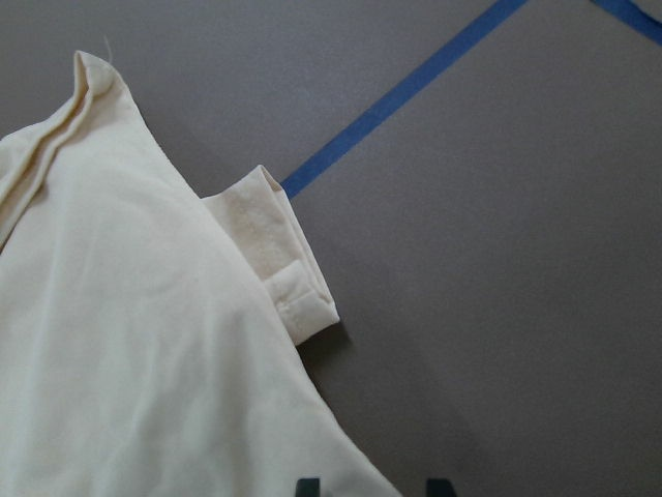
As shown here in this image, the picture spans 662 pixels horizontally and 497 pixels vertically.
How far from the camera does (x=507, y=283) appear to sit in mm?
180

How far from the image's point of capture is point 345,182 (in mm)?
210

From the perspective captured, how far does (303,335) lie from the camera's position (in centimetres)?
18.8

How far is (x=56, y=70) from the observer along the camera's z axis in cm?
28.4

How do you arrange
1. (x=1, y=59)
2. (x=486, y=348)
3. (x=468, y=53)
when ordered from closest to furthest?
(x=486, y=348) → (x=468, y=53) → (x=1, y=59)

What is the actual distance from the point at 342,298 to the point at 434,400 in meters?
0.052

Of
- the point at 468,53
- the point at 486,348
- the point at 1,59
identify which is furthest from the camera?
the point at 1,59

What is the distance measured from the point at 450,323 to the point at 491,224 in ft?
0.140

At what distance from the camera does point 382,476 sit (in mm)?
159

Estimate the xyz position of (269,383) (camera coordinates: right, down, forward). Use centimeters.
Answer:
(-2.2, 4.8, 16.9)

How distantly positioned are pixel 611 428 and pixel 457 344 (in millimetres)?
55

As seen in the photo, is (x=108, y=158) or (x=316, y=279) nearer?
(x=316, y=279)

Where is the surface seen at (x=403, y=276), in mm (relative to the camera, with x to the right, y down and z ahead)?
(29, 12, 191)

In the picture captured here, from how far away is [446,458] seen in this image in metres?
0.167

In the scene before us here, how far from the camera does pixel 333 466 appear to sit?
6.28 inches

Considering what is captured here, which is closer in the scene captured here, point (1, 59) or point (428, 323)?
point (428, 323)

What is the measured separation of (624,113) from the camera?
0.188 meters

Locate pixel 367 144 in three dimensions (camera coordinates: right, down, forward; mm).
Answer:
(16, -46, 213)

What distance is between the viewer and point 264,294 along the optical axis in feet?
0.591

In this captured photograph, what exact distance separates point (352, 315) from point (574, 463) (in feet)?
0.298

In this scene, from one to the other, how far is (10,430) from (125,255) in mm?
88

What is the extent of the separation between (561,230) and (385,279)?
2.71 inches

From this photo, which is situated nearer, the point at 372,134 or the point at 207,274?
the point at 207,274
